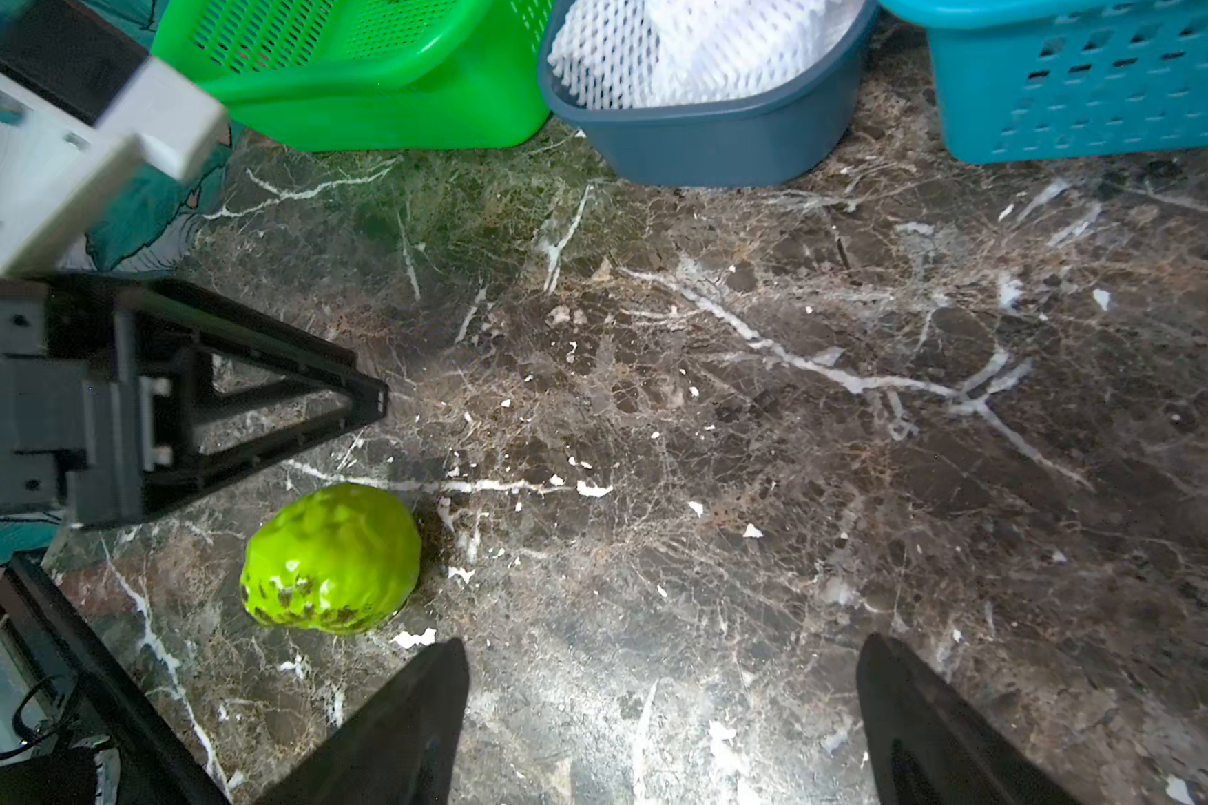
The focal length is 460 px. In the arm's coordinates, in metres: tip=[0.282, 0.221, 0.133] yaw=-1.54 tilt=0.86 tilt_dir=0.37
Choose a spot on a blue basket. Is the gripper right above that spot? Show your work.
Blue basket: pixel (1089, 66)
Spot straight below the gripper: (757, 619)
Gap right in the picture ≈ 0.126 m
Gap up in the picture ≈ 0.158 m
Picture right, in the arm's axes = (cos(yaw), sin(yaw)) = (cos(-1.54), sin(-1.54)) = (0.031, -1.000)
Picture up, in the arm's axes = (-sin(yaw), cos(yaw)) = (1.000, 0.031)
Move = gap right × picture right + gap up × picture up = 0.126 × (0.031, -1.000) + 0.158 × (1.000, 0.031) = (0.162, -0.121) m
Target = tip + move = (0.282, 0.221) + (0.162, -0.121) = (0.444, 0.100) m
Distance to move = √(0.162² + (-0.121)²) = 0.202 m
Lined up (within 0.02 m)? 0.202 ≥ 0.02, so no
